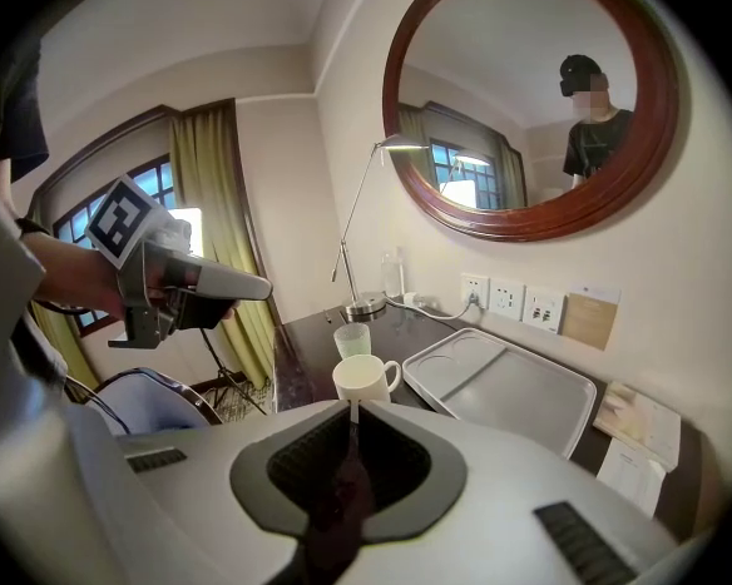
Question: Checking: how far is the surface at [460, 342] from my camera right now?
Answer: ~41 centimeters

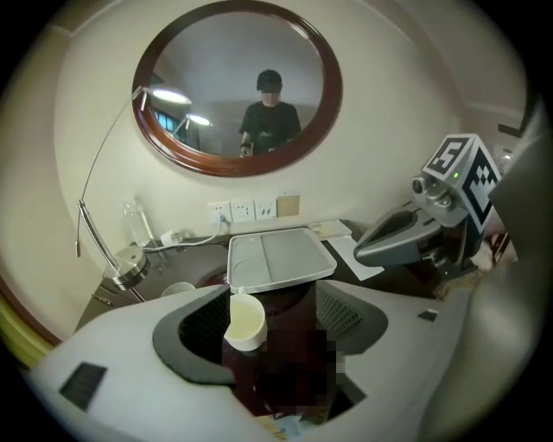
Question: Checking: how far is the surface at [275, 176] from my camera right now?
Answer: ~50 centimeters

